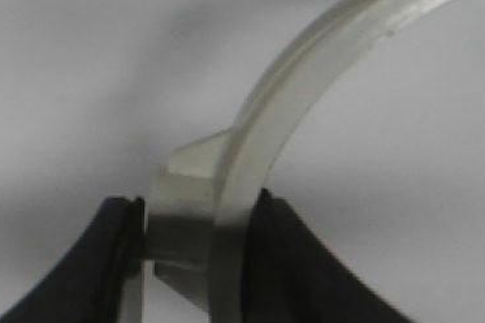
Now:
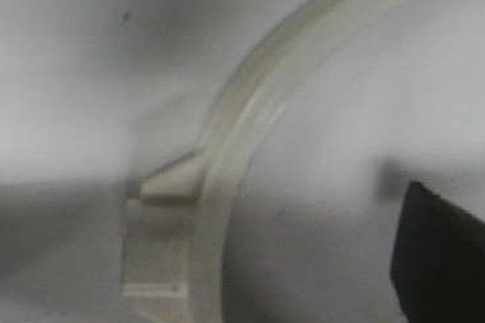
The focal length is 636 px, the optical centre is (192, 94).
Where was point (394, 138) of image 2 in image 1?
out of view
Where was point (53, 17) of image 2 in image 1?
out of view
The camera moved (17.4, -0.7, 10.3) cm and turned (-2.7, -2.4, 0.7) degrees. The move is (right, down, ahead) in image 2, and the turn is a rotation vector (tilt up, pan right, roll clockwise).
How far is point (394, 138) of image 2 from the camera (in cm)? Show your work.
In image 1: out of view, so can't triangulate
Estimated depth ≈ 13.9 cm
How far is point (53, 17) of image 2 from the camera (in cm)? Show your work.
In image 1: out of view, so can't triangulate
Estimated depth ≈ 12.6 cm
